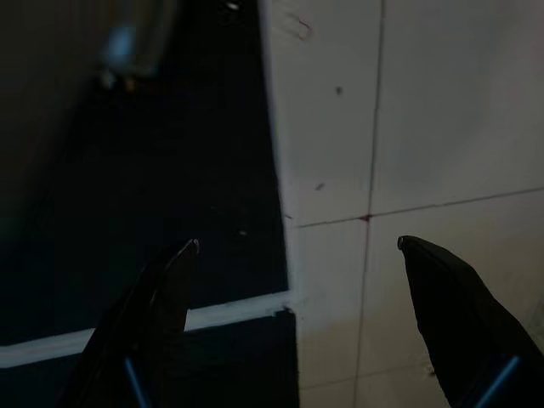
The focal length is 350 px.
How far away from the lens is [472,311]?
0.237 feet

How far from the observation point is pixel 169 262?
0.293 ft

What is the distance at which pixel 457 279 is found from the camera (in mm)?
80
